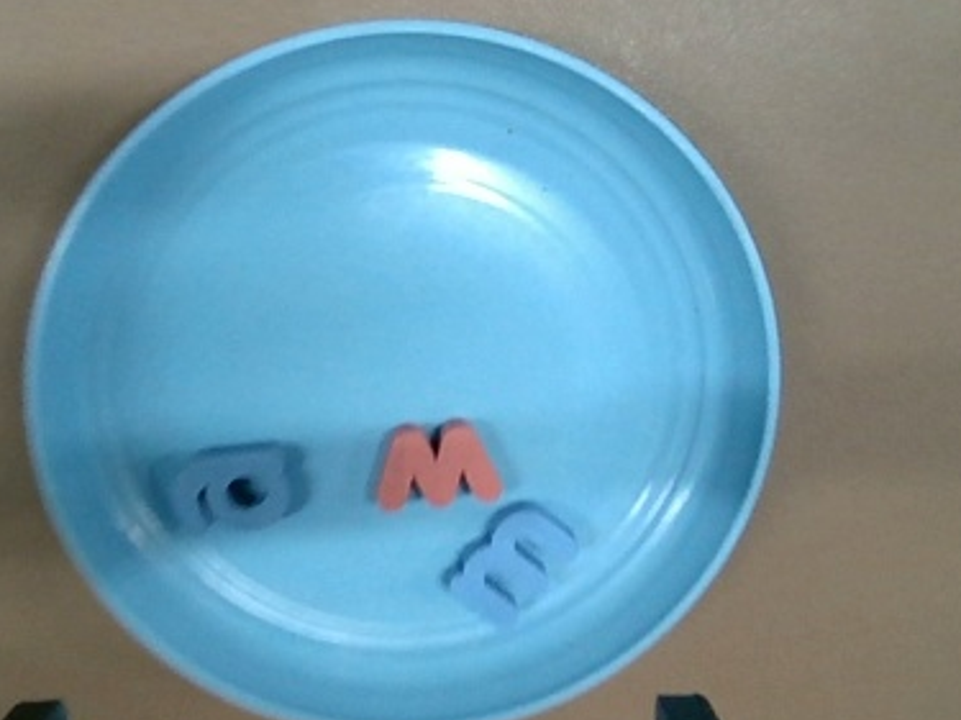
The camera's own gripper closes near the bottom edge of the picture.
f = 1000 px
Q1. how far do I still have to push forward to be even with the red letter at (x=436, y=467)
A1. About 12.1 centimeters

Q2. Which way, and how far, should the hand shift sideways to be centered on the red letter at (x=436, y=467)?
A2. 1.4 centimeters to the right

